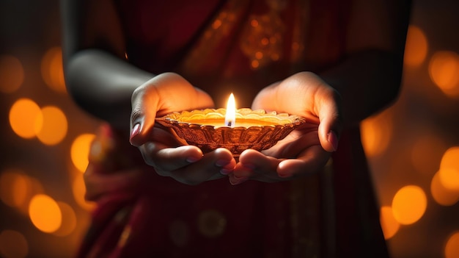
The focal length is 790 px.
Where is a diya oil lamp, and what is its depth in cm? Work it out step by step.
Position in the image: (231, 127)
Edge pixels: (156, 121), (303, 123)
Size in the image = sqrt((303 - 156)^2 + (123 - 121)^2) = 147 px
Actual size: about 14.0 cm
Distance = focal length * actual size / size in the image = 790 * 14.0 / 147 = 75.2 cm
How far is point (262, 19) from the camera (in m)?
0.943
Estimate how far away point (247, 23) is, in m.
0.952
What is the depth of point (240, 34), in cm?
95.0
